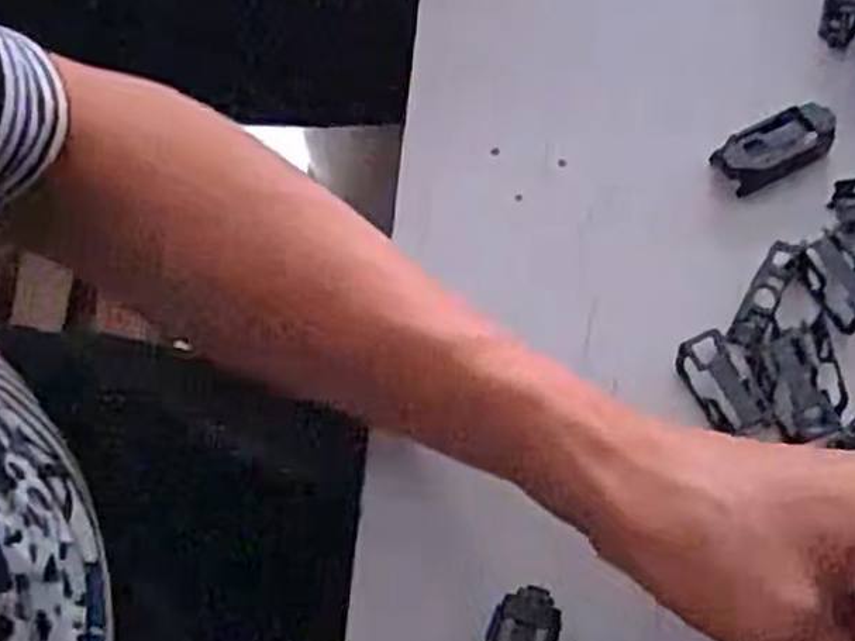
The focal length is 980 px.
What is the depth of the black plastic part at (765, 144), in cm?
38.7
